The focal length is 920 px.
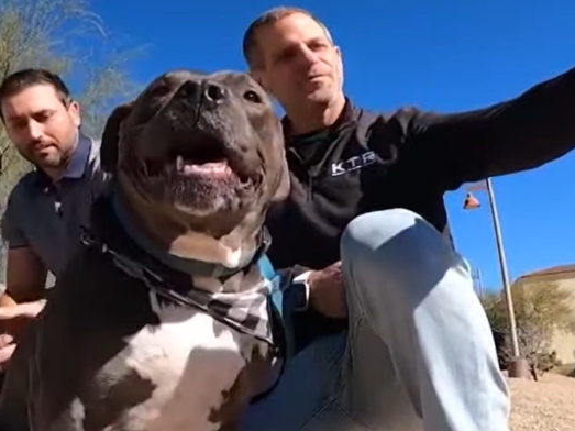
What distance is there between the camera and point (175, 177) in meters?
2.39

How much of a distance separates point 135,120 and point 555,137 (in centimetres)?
110

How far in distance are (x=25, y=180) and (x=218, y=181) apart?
1.32 meters

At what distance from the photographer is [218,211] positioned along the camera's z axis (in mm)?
2403

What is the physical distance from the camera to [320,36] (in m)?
2.93

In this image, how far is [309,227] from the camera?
2626mm

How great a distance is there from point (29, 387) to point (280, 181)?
90cm

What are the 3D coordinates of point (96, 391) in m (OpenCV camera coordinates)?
(-0.45, 0.42, 2.17)

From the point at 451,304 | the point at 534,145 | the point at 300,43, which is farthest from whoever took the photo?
the point at 300,43

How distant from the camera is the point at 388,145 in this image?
104 inches

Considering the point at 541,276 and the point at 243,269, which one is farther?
the point at 541,276

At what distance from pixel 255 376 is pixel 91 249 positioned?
0.54 metres

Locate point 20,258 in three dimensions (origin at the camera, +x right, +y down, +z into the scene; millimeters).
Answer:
(-970, 158, 3322)

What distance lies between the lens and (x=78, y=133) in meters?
3.54

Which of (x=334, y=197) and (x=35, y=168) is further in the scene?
(x=35, y=168)

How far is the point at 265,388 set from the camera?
2.43 m

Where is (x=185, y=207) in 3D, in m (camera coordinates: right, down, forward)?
(-0.26, -0.02, 2.35)

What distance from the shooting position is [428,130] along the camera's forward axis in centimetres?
258

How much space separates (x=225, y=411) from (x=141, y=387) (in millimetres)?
245

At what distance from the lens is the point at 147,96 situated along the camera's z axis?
2.60 m

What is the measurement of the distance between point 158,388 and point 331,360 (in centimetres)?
47

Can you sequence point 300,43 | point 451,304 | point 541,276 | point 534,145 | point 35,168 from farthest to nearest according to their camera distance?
1. point 541,276
2. point 35,168
3. point 300,43
4. point 534,145
5. point 451,304

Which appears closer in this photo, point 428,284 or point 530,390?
point 428,284
